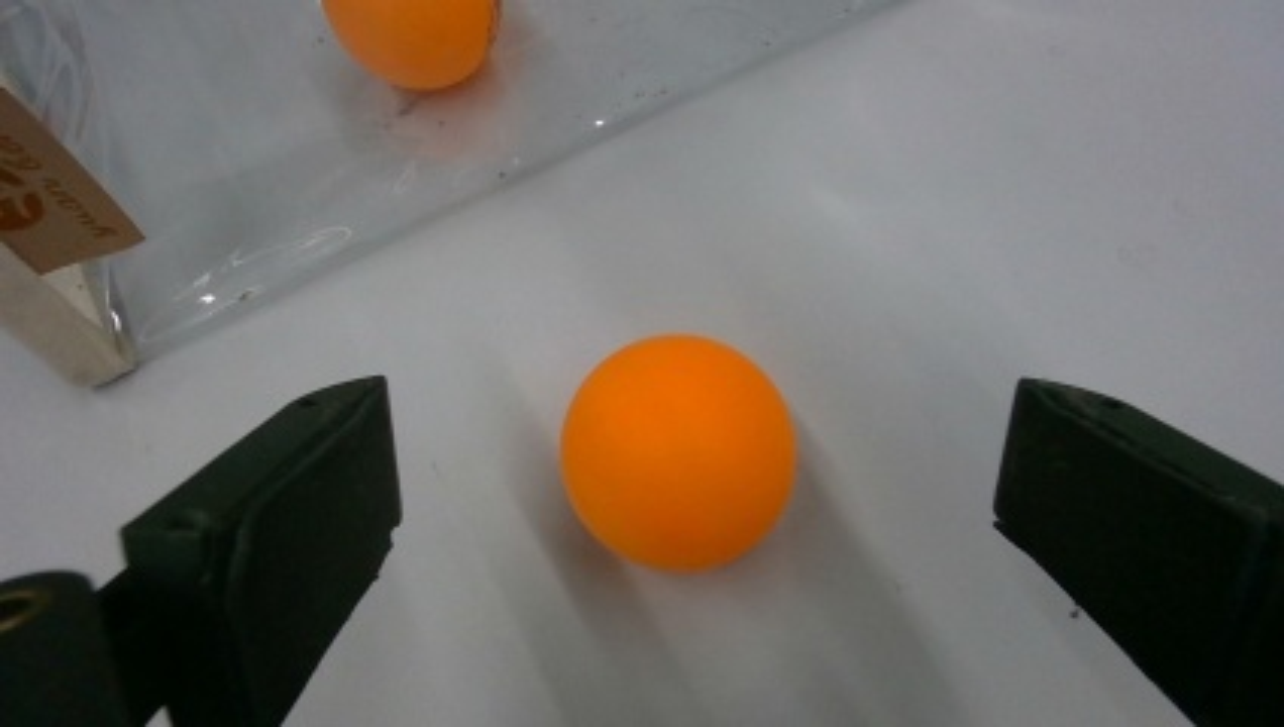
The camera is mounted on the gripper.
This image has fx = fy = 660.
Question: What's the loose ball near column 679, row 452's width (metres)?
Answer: My estimate is 0.039m.

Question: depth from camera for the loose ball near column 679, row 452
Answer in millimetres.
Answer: Close to 97mm.

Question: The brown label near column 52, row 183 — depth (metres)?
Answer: It's about 0.108m away.

